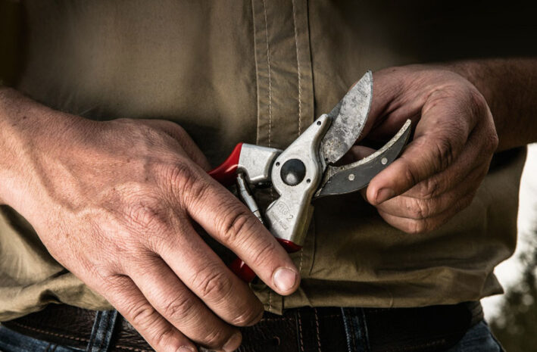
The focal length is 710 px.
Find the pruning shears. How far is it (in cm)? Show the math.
Location: (307, 168)
Endpoints: (232, 263), (409, 119)
Apparent span = sqrt((409 - 232)^2 + (263 - 119)^2) = 228 px
Actual span: about 15.7 cm
Distance from the camera = focal length * actual span / apparent span = 710 * 15.7 / 228 = 48.9 cm
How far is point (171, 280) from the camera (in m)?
0.461
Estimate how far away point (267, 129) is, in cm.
54.9
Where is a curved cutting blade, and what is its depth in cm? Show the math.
Location: (363, 167)
Endpoints: (313, 198), (411, 130)
Apparent span = sqrt((411 - 313)^2 + (198 - 130)^2) = 119 px
Actual span: about 8.0 cm
Distance from the camera = focal length * actual span / apparent span = 710 * 8.0 / 119 = 47.7 cm
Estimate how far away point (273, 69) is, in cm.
55.0
